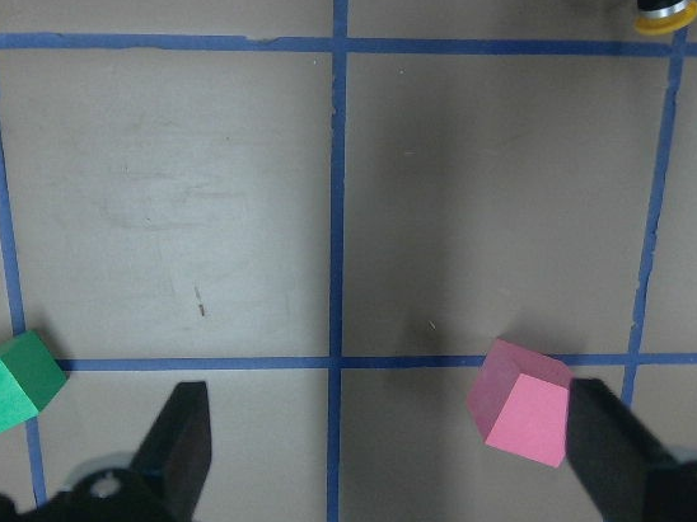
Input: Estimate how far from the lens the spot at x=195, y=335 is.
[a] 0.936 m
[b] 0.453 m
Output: [b]
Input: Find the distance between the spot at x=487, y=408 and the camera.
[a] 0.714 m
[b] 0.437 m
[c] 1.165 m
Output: [b]
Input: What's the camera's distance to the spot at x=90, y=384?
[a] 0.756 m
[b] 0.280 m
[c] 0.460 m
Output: [c]
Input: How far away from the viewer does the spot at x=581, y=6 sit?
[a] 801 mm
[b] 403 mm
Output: [b]
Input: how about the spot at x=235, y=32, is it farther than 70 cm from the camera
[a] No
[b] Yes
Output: [a]
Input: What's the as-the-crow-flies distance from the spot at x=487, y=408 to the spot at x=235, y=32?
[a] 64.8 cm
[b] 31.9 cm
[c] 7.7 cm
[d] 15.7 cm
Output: [b]
